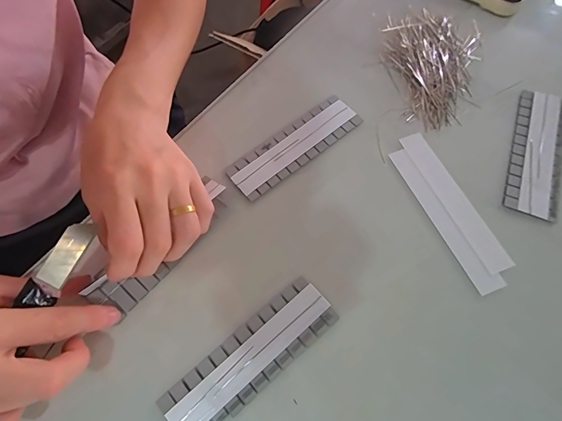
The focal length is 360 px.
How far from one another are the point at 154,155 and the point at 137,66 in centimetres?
9.2

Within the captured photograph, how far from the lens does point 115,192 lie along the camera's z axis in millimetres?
212

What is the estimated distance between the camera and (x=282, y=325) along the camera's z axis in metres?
0.242

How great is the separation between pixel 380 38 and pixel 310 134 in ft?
0.452

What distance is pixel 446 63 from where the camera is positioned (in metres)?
0.344

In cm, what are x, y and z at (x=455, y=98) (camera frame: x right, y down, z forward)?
(15.3, -9.9, 32.6)

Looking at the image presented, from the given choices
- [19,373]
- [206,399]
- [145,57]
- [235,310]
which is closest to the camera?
[19,373]

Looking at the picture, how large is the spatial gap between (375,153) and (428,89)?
0.085 metres

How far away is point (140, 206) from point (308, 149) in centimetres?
14.8

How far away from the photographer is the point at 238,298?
252 millimetres

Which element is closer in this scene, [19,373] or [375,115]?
[19,373]

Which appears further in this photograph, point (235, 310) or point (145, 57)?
point (145, 57)

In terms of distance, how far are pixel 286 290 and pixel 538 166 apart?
225 millimetres

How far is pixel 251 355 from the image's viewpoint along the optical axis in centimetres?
23.2

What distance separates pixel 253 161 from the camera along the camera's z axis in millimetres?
297

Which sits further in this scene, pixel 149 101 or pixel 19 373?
pixel 149 101

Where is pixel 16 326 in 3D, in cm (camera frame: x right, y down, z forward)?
(-14.6, 6.4, 18.7)

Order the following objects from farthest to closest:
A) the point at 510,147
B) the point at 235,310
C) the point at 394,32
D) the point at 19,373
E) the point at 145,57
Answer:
the point at 394,32
the point at 510,147
the point at 145,57
the point at 235,310
the point at 19,373

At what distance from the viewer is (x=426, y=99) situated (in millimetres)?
325

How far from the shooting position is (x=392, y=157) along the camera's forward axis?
0.990 ft

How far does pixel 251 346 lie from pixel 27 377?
0.126m

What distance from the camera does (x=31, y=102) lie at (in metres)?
0.281

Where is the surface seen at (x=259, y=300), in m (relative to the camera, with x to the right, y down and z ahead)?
(-0.015, 0.063, 0.251)
